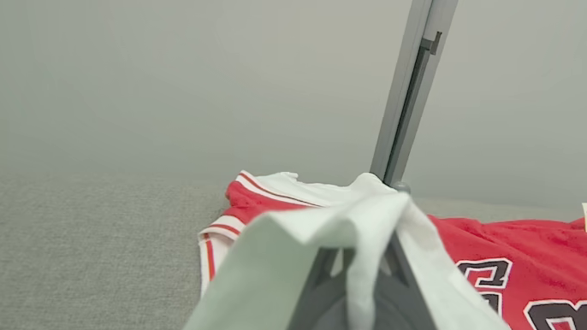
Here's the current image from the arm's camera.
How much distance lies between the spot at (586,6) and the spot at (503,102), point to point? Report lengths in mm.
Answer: 194 mm
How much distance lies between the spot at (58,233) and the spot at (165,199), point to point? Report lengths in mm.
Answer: 81 mm
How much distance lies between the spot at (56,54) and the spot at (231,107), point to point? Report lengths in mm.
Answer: 231 mm
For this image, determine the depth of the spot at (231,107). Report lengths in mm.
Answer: 655 mm
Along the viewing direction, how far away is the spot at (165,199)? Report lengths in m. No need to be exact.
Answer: 0.36 m
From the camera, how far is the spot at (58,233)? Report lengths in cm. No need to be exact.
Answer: 30 cm
